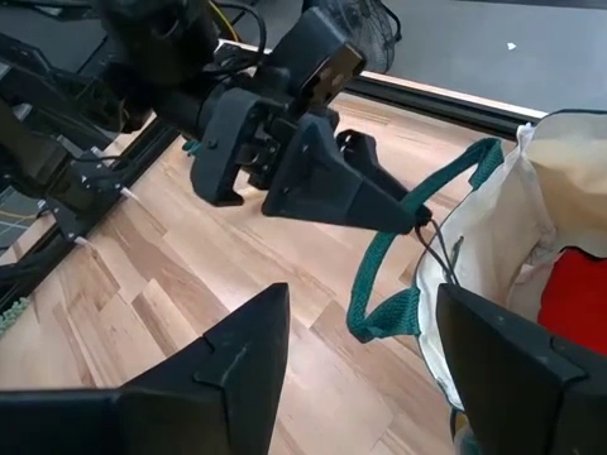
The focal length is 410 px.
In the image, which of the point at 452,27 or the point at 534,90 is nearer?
the point at 534,90

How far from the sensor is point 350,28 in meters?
1.728

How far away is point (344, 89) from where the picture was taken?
1.904 ft

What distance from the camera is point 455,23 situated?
6.324 feet

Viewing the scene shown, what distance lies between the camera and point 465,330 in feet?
0.281

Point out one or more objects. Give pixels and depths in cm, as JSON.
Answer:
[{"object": "red cloth", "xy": [588, 303], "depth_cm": 25.8}]

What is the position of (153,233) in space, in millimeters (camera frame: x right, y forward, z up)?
(-221, 627, -8)

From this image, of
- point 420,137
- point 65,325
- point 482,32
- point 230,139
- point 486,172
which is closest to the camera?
point 230,139

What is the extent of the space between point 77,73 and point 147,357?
13.11 inches

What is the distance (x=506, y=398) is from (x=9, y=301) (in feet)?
2.651

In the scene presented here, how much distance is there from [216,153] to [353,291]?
0.106 meters

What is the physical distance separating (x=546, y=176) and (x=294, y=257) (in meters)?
0.277

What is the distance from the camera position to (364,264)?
0.246 metres

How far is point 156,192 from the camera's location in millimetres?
681

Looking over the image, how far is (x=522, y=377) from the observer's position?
0.066 metres

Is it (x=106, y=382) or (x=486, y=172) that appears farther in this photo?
(x=106, y=382)

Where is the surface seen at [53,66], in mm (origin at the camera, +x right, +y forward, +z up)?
(-181, 311, 117)

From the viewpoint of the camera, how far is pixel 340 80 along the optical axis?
27.4 centimetres
